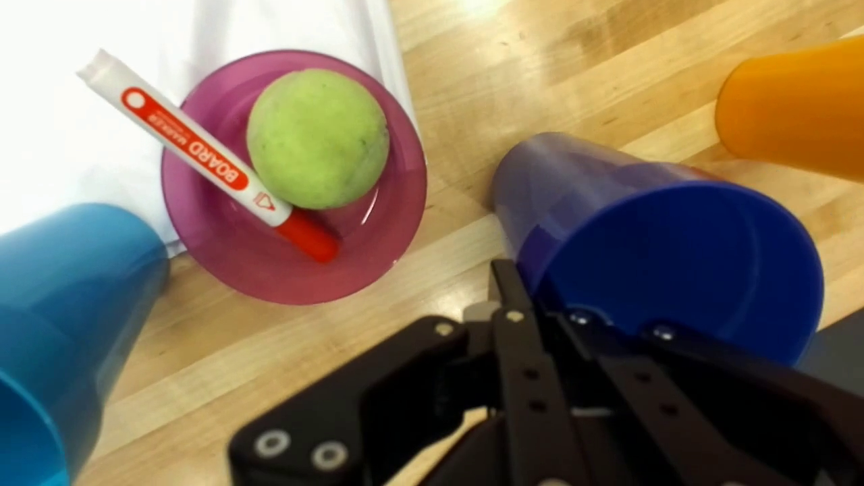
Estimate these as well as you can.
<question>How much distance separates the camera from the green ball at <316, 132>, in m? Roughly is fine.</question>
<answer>0.20 m</answer>
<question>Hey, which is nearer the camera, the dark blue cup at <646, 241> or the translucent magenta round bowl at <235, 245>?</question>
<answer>The dark blue cup</answer>
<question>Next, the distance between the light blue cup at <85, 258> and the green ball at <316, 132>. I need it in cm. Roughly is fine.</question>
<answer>10 cm</answer>
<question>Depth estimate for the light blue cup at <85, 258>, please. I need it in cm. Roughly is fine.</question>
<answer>20 cm</answer>
